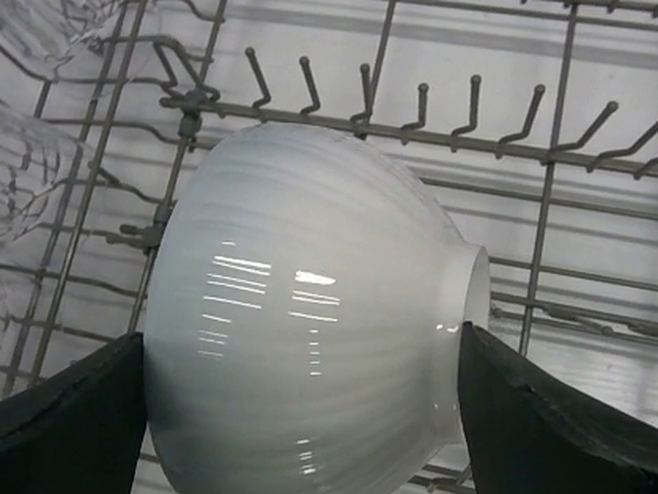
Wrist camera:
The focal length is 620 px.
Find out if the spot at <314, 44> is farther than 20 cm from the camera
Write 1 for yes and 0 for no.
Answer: 1
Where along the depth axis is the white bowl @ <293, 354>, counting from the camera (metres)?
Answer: The z-distance from the camera to the white bowl @ <293, 354> is 0.133 m.
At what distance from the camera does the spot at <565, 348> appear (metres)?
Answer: The camera sees the spot at <565, 348> at a depth of 0.354 m.
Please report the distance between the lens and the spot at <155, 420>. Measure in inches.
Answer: The spot at <155, 420> sits 5.6 in from the camera.
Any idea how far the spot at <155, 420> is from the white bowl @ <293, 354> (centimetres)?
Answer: The distance separating the spot at <155, 420> and the white bowl @ <293, 354> is roughly 3.8 cm.
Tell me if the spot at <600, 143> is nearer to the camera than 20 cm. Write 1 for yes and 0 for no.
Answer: 0
